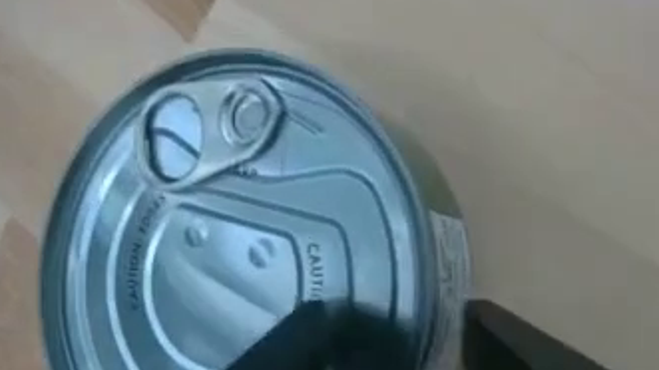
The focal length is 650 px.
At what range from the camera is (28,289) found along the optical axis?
0.19 m

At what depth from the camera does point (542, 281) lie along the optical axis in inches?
4.96

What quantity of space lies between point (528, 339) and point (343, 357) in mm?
31

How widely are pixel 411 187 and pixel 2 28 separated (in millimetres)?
162

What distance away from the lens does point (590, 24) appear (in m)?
0.13

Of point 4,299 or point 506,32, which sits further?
point 4,299

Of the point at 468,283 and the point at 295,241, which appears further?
the point at 468,283

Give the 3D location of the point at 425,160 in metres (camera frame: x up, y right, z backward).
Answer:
(0.005, 0.021, -0.139)

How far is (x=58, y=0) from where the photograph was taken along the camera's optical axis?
19.7 cm

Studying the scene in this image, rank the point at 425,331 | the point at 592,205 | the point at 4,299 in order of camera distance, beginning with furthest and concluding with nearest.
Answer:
the point at 4,299 → the point at 592,205 → the point at 425,331

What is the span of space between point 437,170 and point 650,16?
0.05 metres

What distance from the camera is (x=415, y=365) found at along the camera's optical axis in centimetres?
9.9

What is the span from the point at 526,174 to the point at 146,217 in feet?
0.25

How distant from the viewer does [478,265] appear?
5.21 inches

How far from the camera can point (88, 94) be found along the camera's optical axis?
0.612 feet

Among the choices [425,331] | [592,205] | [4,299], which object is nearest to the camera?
[425,331]

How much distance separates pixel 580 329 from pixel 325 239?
0.179ft

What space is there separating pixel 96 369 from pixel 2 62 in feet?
0.41

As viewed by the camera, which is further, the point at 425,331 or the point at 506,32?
the point at 506,32

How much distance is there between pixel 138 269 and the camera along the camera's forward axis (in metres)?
0.12

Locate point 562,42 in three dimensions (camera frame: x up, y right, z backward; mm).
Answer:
(29, 48, -131)

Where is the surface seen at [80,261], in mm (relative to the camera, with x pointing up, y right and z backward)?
(-15, -48, -124)

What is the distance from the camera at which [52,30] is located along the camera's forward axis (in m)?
0.20
